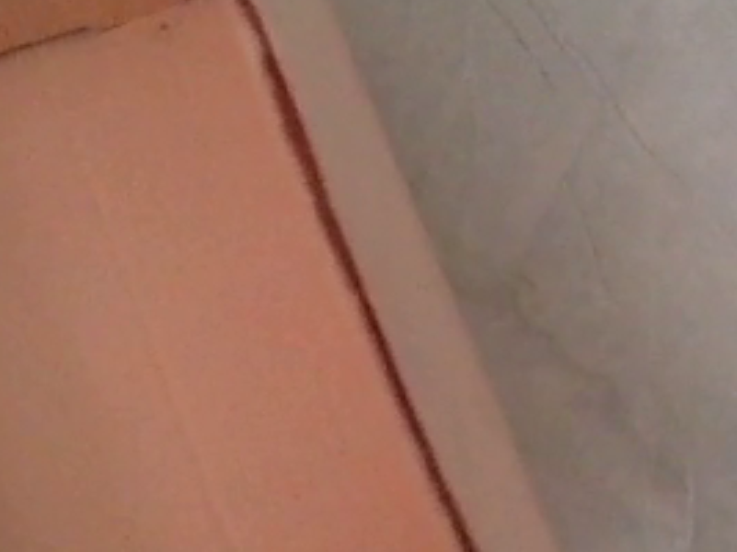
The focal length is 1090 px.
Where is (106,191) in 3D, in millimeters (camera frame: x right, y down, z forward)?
(-54, -17, 244)

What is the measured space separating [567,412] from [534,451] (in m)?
0.010

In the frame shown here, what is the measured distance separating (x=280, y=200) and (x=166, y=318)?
3.4 centimetres

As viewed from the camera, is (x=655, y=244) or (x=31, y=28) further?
(x=31, y=28)

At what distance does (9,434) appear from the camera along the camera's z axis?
23.6 centimetres

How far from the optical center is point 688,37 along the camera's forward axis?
0.699ft

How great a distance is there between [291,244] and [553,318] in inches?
2.27

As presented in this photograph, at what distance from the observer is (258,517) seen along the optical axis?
0.223m

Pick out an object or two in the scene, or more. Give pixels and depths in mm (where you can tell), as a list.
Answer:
- thin card (379,255)
- tray (103,393): 235 mm

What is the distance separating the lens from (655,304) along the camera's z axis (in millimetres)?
208

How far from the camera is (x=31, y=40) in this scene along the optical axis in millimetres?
244

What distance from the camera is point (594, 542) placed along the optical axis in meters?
0.206

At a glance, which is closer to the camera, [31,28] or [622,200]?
[622,200]

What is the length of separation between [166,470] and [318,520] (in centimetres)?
3.3

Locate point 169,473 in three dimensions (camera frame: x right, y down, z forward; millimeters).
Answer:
(-40, 41, 229)

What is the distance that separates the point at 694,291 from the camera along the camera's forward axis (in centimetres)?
20.6

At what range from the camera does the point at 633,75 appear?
0.709 ft

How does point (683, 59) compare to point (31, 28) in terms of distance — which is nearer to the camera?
point (683, 59)
